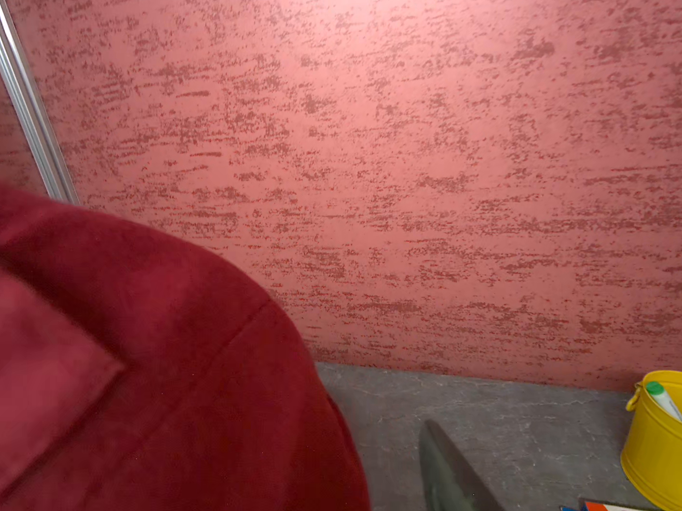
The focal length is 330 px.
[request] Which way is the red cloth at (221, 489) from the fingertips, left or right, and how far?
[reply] For the red cloth at (221, 489): 0.8 in to the left.
